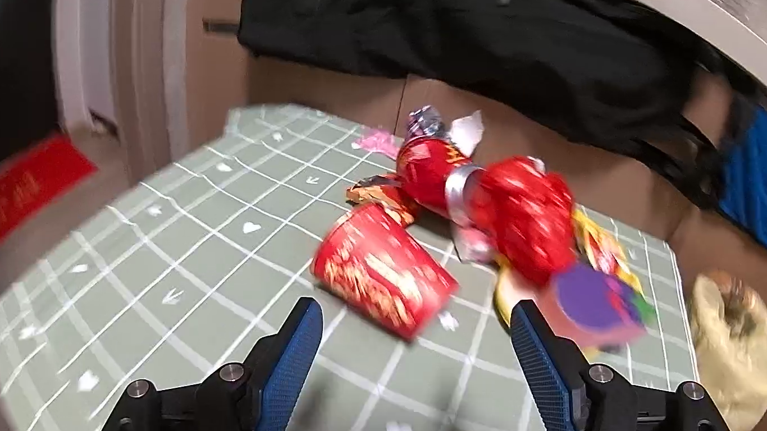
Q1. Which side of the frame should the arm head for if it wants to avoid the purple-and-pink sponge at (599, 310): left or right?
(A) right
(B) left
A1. B

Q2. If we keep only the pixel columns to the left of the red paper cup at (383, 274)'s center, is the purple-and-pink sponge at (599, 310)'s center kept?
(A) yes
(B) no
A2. B

